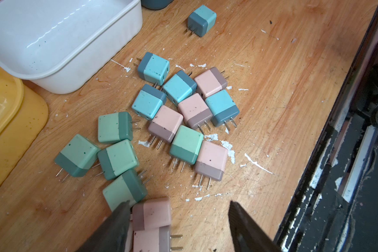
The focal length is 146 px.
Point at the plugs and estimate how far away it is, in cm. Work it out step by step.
Pixel: (181, 117)
Endpoints: (151, 121), (175, 134)
Span in the image = √((175 - 151)² + (134 - 121)²) = 27 px
Real span ≈ 4.0 cm
Distance = focal length × real span / span in the image = 146 × 4.0 / 27 = 21.6 cm
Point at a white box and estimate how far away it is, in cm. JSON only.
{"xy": [57, 40], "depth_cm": 28.8}
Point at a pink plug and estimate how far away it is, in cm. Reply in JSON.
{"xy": [154, 213], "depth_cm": 17.5}
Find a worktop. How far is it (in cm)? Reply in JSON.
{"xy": [271, 90], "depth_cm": 27.5}
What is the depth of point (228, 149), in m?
0.240
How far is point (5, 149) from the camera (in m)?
0.193
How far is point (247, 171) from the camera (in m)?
0.231
